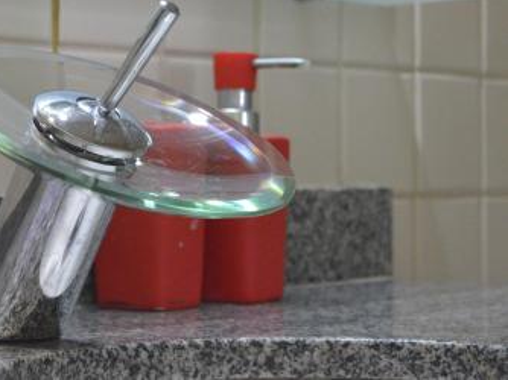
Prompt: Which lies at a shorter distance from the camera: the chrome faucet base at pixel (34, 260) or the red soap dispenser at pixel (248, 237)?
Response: the chrome faucet base

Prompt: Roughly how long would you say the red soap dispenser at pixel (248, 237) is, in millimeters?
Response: about 154 millimeters

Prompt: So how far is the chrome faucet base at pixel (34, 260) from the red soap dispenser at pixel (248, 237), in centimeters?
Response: about 25.0 centimeters

